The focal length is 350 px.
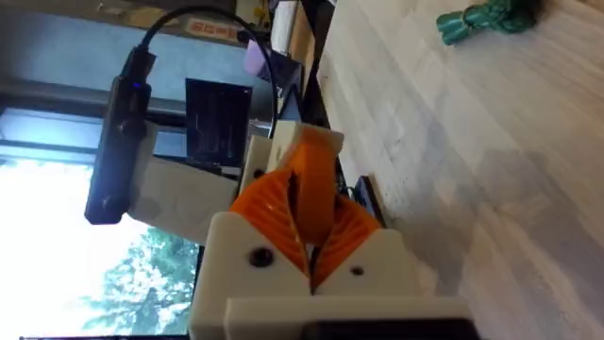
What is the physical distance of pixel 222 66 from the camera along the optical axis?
3062 mm

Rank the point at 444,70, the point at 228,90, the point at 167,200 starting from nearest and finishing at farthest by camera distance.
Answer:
the point at 167,200
the point at 444,70
the point at 228,90

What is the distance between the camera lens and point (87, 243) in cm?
288.3

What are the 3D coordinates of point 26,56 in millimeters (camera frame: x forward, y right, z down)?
(2680, -2172, -846)

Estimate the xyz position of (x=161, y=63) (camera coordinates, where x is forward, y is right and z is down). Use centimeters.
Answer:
(292.4, -122.2, -85.8)

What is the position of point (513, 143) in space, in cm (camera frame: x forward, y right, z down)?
(25.3, 15.2, -1.6)

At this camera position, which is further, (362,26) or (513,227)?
(362,26)

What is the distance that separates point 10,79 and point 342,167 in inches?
130.52

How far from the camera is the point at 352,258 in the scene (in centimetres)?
14.9

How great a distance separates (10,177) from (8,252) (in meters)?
0.662

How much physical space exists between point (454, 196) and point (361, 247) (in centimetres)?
19.2

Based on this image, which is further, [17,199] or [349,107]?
[17,199]

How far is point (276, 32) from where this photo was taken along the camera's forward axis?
7.217 feet

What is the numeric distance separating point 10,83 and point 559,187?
367.2 centimetres

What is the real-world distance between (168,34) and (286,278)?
3.092 meters

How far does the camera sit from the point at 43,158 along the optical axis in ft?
9.787

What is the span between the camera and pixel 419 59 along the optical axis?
396 mm

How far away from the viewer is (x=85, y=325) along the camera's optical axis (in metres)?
2.636

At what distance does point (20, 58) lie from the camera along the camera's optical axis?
268.3cm

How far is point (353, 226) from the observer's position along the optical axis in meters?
0.165

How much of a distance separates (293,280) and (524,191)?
19.2 cm

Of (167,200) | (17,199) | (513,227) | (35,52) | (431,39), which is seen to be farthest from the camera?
(17,199)

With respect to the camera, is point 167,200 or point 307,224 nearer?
point 307,224
